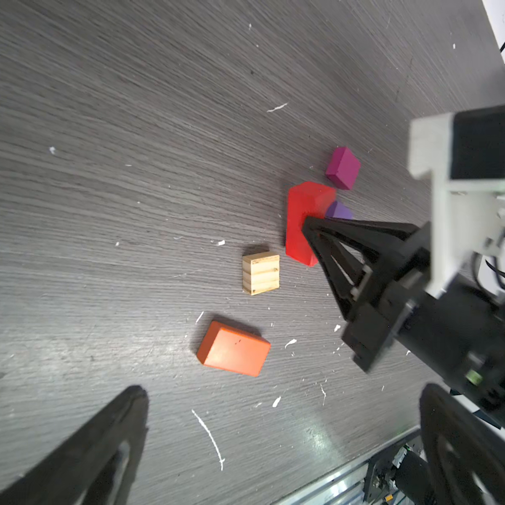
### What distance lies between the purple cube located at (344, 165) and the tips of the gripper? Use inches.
9.2

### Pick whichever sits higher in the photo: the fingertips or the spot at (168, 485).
the fingertips

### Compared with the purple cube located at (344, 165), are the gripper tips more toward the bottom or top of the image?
bottom

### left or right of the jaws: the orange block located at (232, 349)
left

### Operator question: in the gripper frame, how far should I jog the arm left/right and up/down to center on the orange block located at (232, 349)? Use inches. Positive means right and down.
[-1.5, 3.6]

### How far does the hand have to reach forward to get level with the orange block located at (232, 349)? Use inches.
4.3

